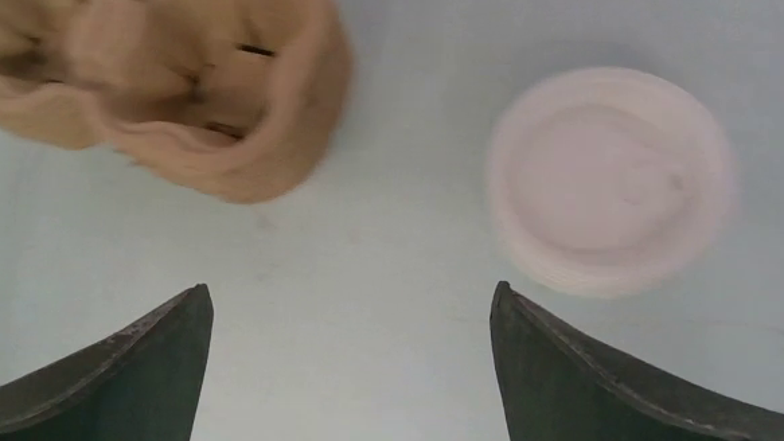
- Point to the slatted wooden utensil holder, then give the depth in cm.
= no slatted wooden utensil holder visible
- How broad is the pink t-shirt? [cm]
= pink t-shirt not visible
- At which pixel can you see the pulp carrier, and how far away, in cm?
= (143, 90), 27.3 cm
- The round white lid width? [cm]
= 9.7
